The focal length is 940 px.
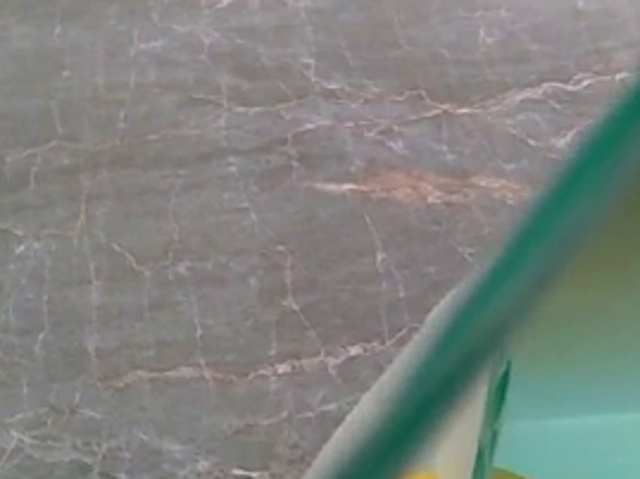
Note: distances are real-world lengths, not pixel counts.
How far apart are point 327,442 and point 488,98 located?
114 millimetres

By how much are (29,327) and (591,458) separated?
12.7 centimetres

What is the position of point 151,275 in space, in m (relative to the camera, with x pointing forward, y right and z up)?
(0.225, -0.039, -0.008)

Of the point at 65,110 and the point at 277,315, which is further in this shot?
the point at 65,110

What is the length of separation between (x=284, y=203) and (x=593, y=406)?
0.118 meters

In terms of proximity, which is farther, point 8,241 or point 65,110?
point 65,110

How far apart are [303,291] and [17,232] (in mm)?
71

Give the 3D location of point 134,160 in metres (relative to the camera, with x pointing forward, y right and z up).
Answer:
(0.248, -0.047, 0.021)

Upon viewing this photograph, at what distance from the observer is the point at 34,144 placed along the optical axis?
253mm

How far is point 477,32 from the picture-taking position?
28.0 centimetres

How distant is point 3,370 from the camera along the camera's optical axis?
0.210 m

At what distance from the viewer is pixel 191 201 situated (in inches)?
9.40

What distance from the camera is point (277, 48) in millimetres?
276

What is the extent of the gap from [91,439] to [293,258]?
6.0 cm

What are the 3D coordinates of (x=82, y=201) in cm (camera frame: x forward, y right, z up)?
(24.0, -5.8, 1.0)

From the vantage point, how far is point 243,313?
0.217 m

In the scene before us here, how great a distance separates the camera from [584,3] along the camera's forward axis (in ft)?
0.946

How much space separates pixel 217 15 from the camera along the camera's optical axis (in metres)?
0.286

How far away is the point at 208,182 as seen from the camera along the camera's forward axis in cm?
24.3

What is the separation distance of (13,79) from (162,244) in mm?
76
